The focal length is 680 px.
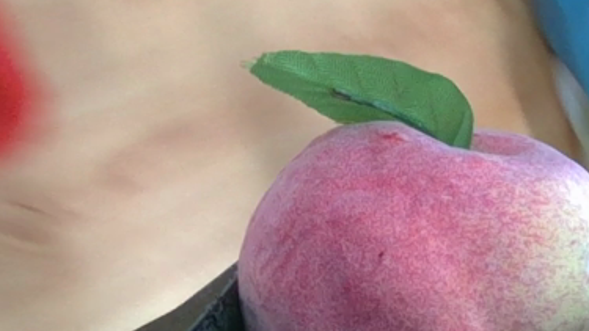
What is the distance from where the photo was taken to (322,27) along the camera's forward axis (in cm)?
40.0

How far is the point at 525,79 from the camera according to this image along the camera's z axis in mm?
459

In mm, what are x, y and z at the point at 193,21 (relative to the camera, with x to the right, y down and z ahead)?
(-49, -74, 370)

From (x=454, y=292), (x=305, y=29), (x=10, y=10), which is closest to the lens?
(x=454, y=292)

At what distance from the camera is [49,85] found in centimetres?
33.8

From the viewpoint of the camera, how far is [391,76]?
0.118 metres

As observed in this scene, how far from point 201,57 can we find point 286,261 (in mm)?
274

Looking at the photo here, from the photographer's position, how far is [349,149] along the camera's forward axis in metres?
0.111

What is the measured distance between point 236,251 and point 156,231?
1.59 inches

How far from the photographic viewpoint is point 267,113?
0.378m

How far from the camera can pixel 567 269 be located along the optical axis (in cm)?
9.9

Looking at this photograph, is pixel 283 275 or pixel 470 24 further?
pixel 470 24

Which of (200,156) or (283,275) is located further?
(200,156)

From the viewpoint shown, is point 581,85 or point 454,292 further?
point 581,85

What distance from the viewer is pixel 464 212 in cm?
10.0

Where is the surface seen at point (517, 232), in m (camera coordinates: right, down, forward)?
(0.034, 0.010, 0.099)

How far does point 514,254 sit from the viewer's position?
0.098 metres

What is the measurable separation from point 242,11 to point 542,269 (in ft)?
1.006

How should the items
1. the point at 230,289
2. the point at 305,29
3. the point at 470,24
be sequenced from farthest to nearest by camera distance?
the point at 470,24 > the point at 305,29 > the point at 230,289

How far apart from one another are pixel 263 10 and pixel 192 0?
0.125 feet

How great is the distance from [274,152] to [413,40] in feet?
0.400

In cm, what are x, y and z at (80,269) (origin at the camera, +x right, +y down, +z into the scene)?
(-9.3, 4.7, 33.0)

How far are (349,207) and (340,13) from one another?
0.317 metres
